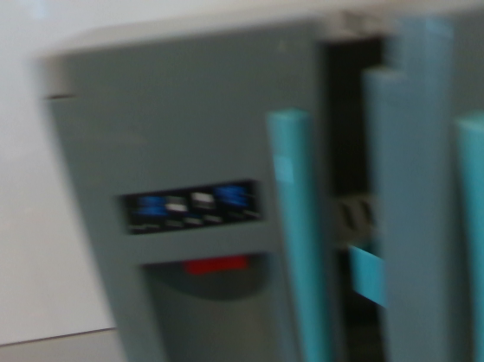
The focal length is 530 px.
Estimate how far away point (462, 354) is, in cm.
29.1
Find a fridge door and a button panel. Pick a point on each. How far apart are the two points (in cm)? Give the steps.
Fridge door: at (416, 216), depth ≈ 27.0 cm
Button panel: at (192, 207), depth ≈ 33.6 cm
Difference across the image ≈ 12.4 cm
Depth difference = 33.6 - 27.0 = 6.6 cm
Total distance = √(difference across the image² + depth difference²) = √(12.4² + 6.6²) = 14.0 cm
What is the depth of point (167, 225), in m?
0.34
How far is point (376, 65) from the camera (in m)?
0.32
